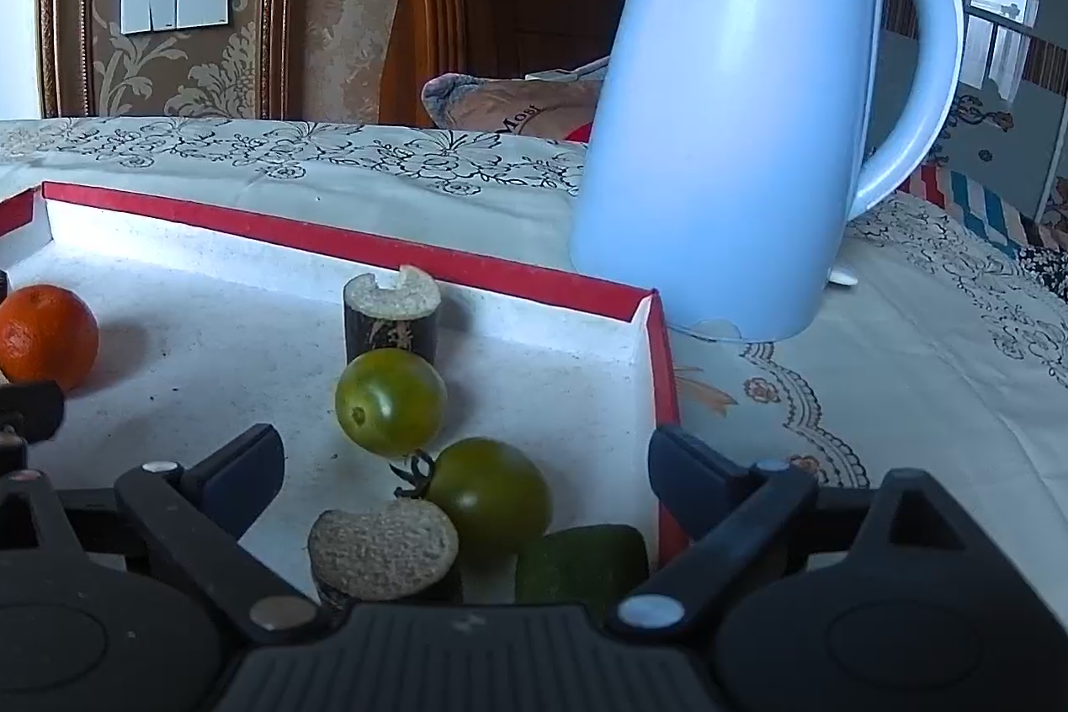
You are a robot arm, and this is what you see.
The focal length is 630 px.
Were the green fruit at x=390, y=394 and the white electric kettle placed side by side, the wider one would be the white electric kettle.
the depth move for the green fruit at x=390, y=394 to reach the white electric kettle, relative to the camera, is farther
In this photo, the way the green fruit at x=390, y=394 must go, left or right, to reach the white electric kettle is right.
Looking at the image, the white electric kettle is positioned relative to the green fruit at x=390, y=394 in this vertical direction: up.
